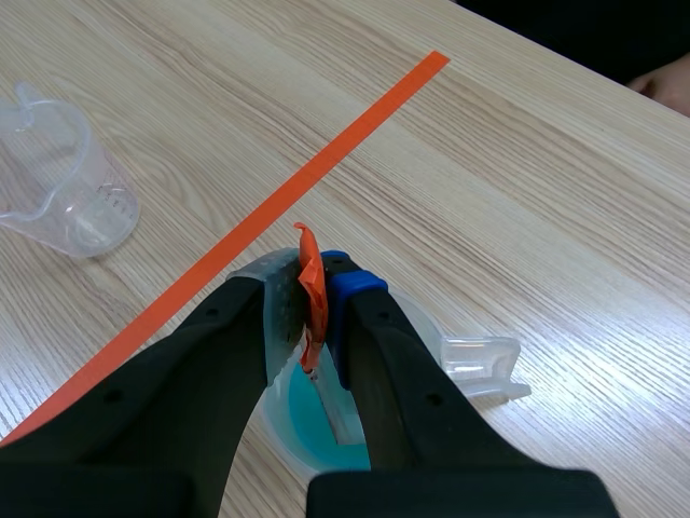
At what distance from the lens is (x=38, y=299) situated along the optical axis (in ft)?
1.071

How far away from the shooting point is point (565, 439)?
0.256 meters

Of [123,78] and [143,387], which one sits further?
[123,78]

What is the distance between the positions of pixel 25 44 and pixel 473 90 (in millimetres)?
476

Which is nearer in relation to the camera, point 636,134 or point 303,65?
point 636,134

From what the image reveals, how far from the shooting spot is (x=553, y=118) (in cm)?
35.0

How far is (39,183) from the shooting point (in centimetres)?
37.1

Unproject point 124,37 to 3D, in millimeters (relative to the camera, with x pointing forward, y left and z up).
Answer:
(443, 242, 234)

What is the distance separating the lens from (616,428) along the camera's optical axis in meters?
0.256

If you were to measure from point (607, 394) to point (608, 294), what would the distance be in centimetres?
6.8

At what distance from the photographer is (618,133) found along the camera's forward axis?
1.111 feet

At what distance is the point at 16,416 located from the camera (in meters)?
0.292

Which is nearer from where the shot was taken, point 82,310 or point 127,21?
point 82,310

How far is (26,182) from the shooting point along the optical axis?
1.225 ft

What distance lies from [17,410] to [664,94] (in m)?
0.692

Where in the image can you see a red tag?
(309, 264)

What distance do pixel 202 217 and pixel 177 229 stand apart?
0.072ft

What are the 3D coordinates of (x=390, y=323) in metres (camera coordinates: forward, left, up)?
(0.088, -0.008, -0.014)
